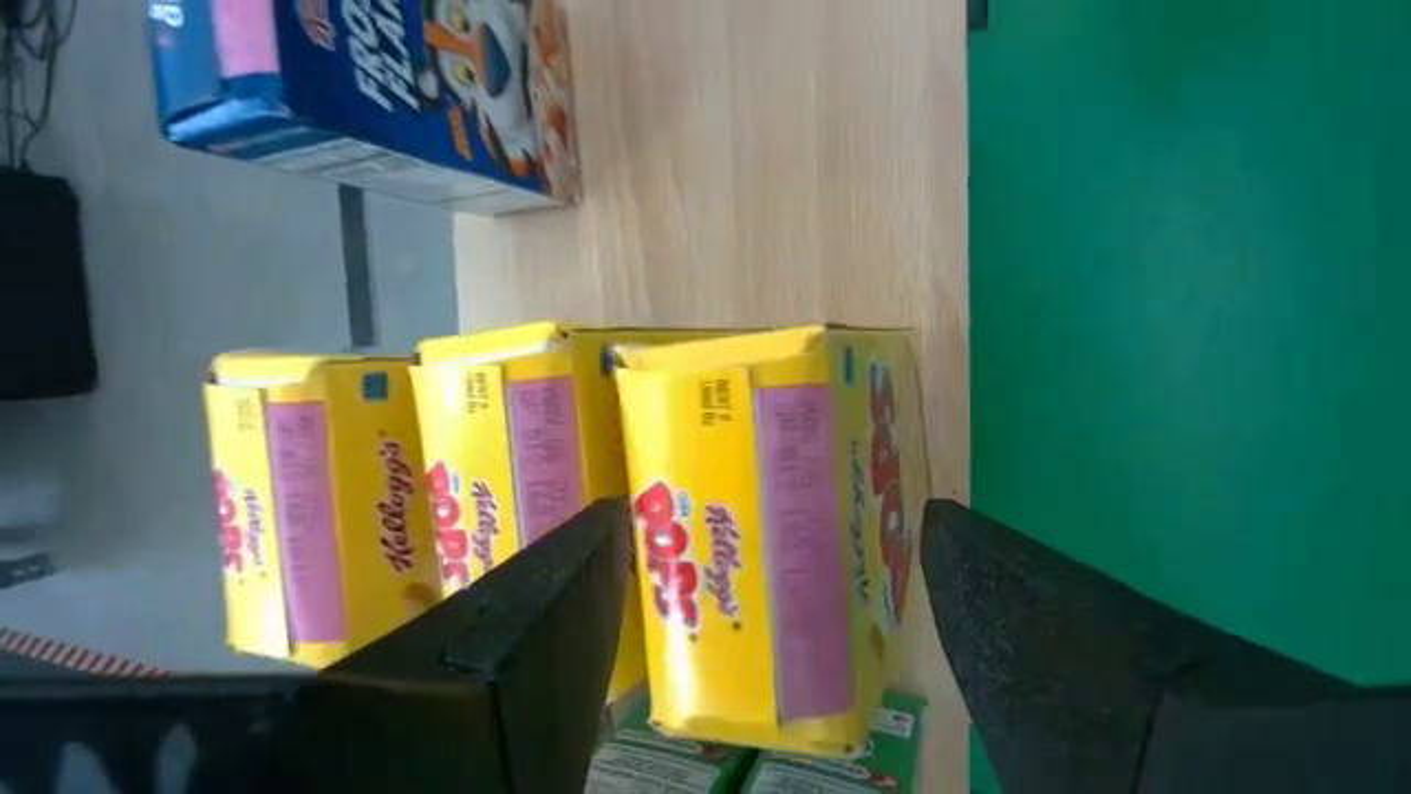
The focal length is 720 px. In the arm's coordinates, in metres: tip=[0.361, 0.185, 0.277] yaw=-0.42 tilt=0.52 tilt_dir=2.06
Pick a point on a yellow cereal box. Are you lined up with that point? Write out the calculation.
Yellow cereal box: at (772, 417)
Where the gripper would land: (789, 522)
Gap right in the picture ≈ -0.002 m
Gap up in the picture ≈ 0.018 m
Picture right, in the arm's axes = (cos(yaw), sin(yaw)) = (cos(-0.42), sin(-0.42)) = (0.913, -0.408)
Picture up, in the arm's axes = (-sin(yaw), cos(yaw)) = (0.408, 0.913)
Move = gap right · picture right + gap up · picture up = -0.002 · (0.913, -0.408) + 0.018 · (0.408, 0.913) = (0.006, 0.017) m
Goal = tip + move = (0.361, 0.185) + (0.006, 0.017) = (0.367, 0.202) m
Length of the move = √(0.006² + 0.017²) = 0.018 m
Lined up (within 0.02 m)? 0.018 < 0.02, so yes
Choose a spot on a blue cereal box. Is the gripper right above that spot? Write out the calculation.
Blue cereal box: at (400, 98)
Where the gripper would land: (789, 522)
Gap right in the picture ≈ -0.115 m
Gap up in the picture ≈ 0.096 m
Picture right, in the arm's axes = (cos(yaw), sin(yaw)) = (cos(-0.42), sin(-0.42)) = (0.913, -0.408)
Picture up, in the arm's axes = (-sin(yaw), cos(yaw)) = (0.408, 0.913)
Move = gap right · picture right + gap up · picture up = -0.115 · (0.913, -0.408) + 0.096 · (0.408, 0.913) = (-0.066, 0.135) m
Goal = tip + move = (0.361, 0.185) + (-0.066, 0.135) = (0.295, 0.320) m
Length of the move = √((-0.066)² + 0.135²) = 0.150 m
Lined up (within 0.02 m)? 0.150 ≥ 0.02, so no
